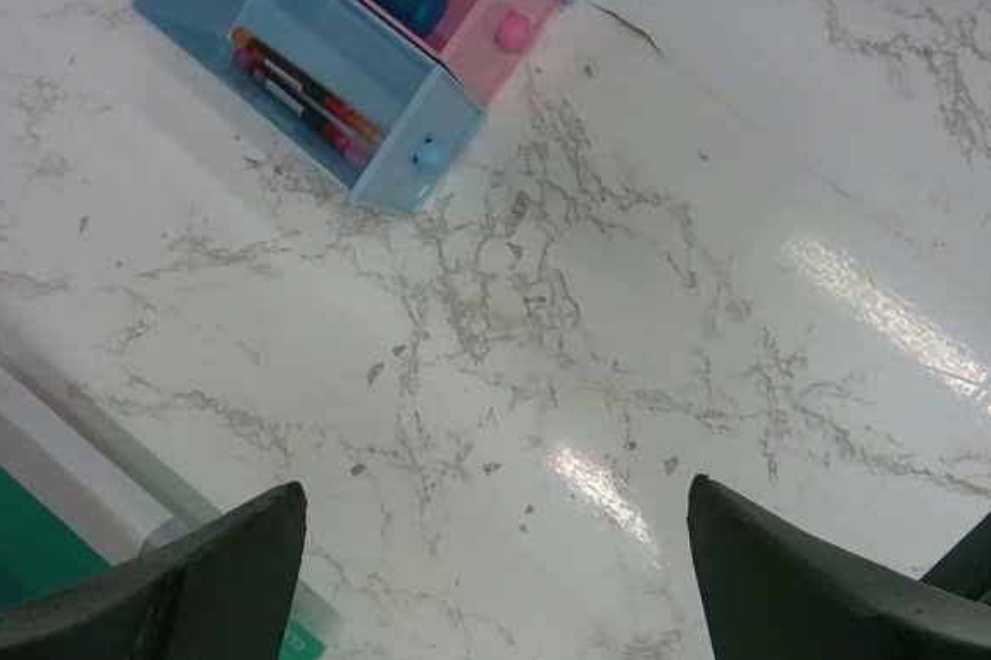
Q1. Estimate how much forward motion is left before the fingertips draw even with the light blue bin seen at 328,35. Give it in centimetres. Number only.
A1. 34.1

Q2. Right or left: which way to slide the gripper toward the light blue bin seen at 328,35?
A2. left

